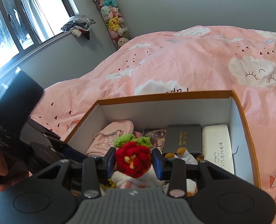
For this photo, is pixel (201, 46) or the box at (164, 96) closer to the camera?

the box at (164, 96)

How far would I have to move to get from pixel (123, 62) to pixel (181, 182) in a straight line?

78.0 cm

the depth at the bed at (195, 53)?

39.6 cm

